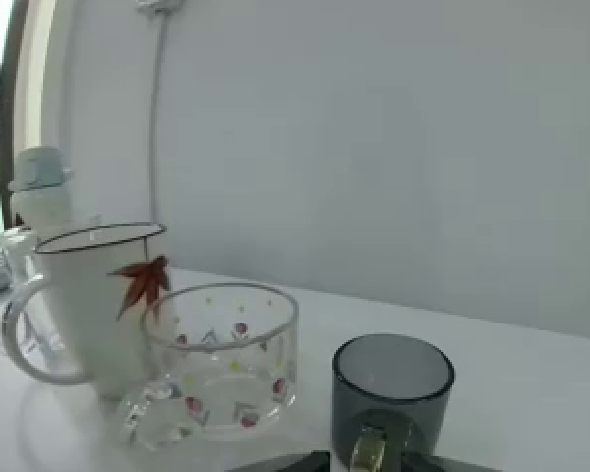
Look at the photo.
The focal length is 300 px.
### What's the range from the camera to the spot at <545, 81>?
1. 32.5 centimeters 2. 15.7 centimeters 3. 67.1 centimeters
1. 32.5 centimeters

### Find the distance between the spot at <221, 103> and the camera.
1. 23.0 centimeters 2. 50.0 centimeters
2. 50.0 centimeters

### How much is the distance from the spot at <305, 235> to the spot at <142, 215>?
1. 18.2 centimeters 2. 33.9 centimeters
2. 33.9 centimeters

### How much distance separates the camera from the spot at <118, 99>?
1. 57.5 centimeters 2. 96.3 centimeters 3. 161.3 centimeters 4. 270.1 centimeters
1. 57.5 centimeters

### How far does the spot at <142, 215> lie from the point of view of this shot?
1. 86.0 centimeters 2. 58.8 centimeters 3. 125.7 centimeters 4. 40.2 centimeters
2. 58.8 centimeters

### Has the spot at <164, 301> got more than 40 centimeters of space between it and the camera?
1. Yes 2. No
2. No

